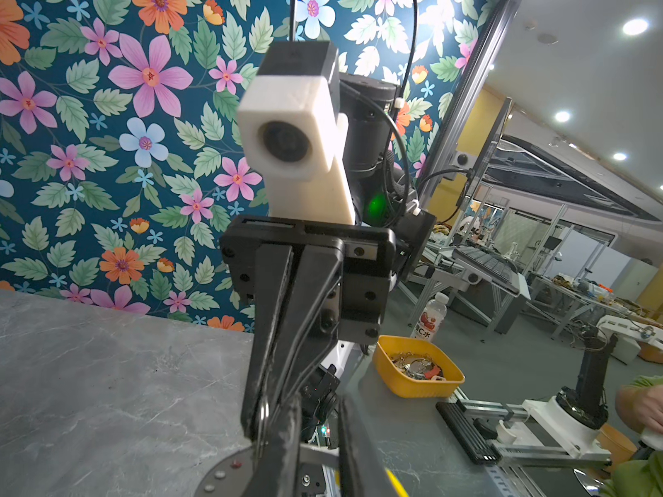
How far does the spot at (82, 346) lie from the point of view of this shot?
0.484 meters

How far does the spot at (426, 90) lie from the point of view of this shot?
0.676 meters

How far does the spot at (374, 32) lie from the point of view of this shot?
0.603 meters

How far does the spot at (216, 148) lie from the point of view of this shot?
0.603 meters

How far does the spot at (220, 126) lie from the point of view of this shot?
0.590 meters

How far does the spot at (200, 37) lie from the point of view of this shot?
0.529 meters

